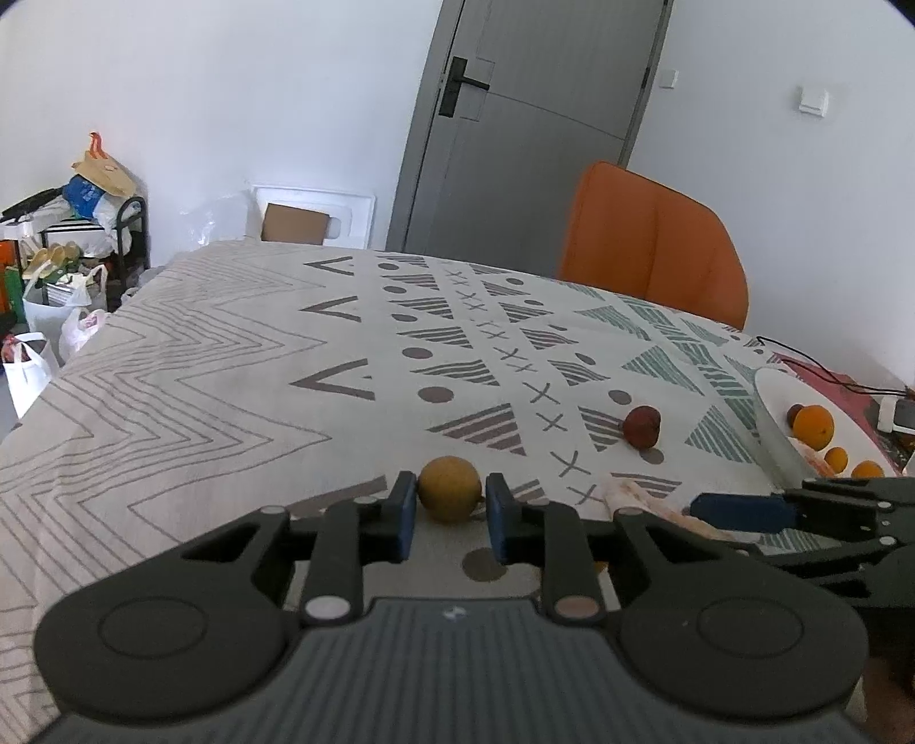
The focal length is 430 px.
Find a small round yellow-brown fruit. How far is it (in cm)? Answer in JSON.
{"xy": [449, 486], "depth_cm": 14.6}
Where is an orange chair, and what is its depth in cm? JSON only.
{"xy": [652, 251], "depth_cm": 73.3}
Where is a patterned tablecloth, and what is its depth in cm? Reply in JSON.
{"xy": [229, 400], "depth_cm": 18.6}
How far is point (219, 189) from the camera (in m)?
1.29
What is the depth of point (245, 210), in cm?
122.1
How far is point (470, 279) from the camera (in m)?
0.39
